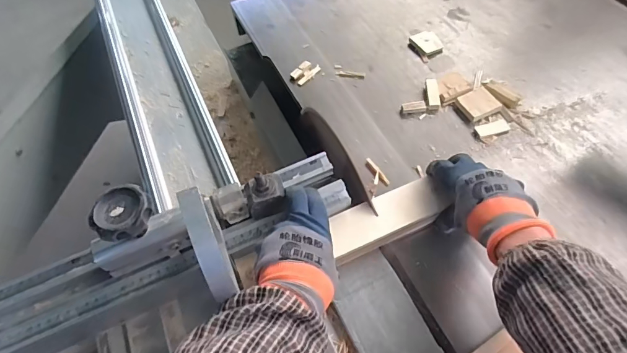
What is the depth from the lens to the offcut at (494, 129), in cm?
59.7
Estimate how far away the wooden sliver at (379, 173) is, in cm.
56.7
